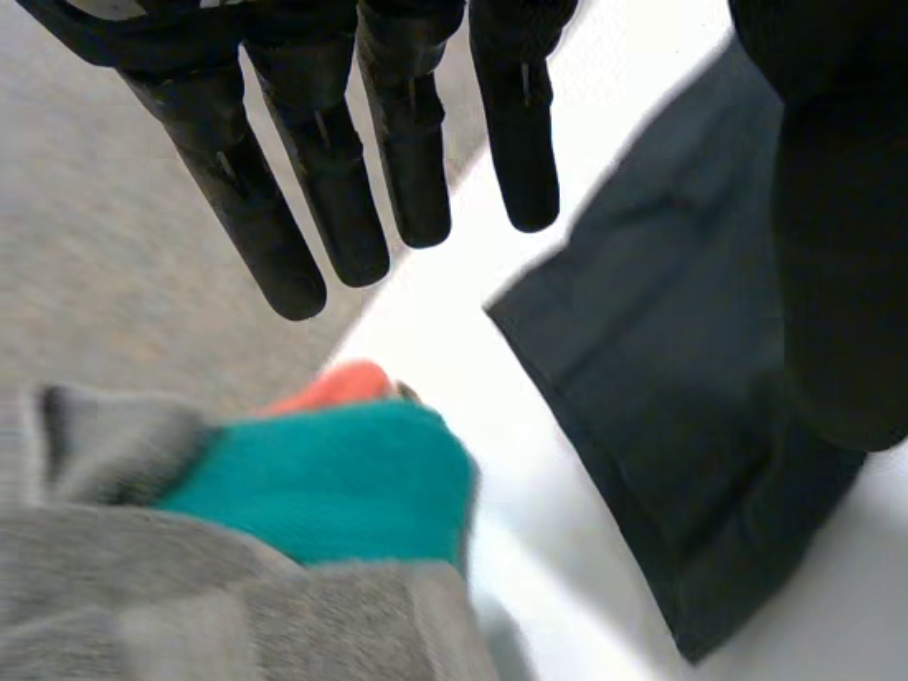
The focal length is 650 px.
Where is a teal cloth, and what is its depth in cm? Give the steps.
Pixel: (352, 480)
Endpoints: (178, 485), (472, 482)
Size in pixels = √((472 - 178)² + (485 - 482)²) = 294 px
True size ≈ 12.9 cm
Depth = focal length · true size / size in pixels = 650 · 12.9 / 294 = 28.5 cm
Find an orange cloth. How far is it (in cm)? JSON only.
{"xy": [360, 380], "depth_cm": 41.4}
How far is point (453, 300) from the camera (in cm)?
48.1
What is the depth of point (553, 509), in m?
0.27
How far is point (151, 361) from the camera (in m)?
0.58
